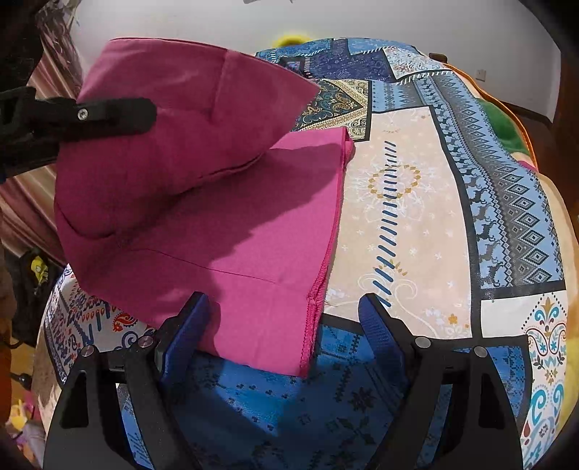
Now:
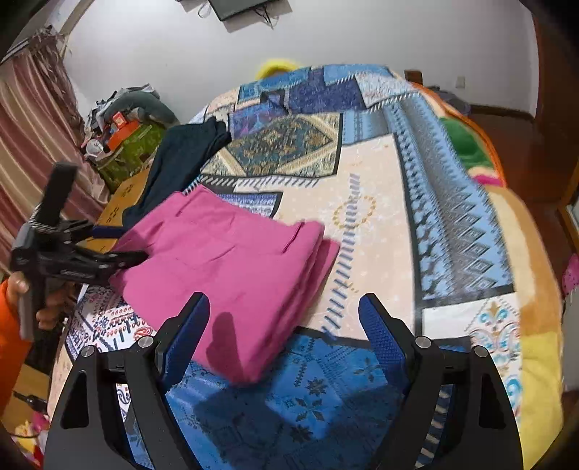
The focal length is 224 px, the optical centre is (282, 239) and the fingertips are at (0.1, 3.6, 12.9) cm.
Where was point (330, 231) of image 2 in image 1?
[367, 200]
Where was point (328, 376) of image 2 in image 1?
[377, 384]
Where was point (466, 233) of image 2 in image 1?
[523, 217]
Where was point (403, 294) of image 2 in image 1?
[459, 280]
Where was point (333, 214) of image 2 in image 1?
[368, 181]
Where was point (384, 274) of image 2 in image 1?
[437, 255]
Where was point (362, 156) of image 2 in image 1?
[397, 124]
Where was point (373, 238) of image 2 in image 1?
[421, 211]
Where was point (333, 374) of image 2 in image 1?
[384, 382]
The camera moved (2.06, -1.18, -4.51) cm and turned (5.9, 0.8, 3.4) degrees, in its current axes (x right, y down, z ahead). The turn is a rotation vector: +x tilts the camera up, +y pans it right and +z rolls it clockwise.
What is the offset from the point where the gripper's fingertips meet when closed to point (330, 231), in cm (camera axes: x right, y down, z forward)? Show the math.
Same point in image 1: (367, 200)
Lens distortion: too large to triangulate
Estimated depth ≈ 24.1 cm
Right of the camera = (x - centre x) * depth / focal length = (330 - 282) * 24.1 / 224 = 5.2 cm
Down from the camera = (y - centre y) * depth / focal length = (231 - 239) * 24.1 / 224 = -0.9 cm
From the fingertips = (right, down, depth) - fingertips = (5.2, -0.9, 24.1) - (0.1, 3.6, 12.9) = (5.1, -4.5, 11.2) cm
Would the fingertips close on that exact spot? no
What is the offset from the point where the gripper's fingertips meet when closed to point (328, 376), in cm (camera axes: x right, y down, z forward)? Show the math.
Same point in image 1: (377, 384)
Lens distortion: too large to triangulate
Estimated depth ≈ 12.3 cm
Right of the camera ≈ 3.0 cm
Down from the camera ≈ 8.9 cm
From the fingertips = (right, down, depth) - fingertips = (3.0, 8.9, 12.3) - (0.1, 3.6, 12.9) = (2.9, 5.3, -0.6) cm
Would the fingertips close on that exact spot? no
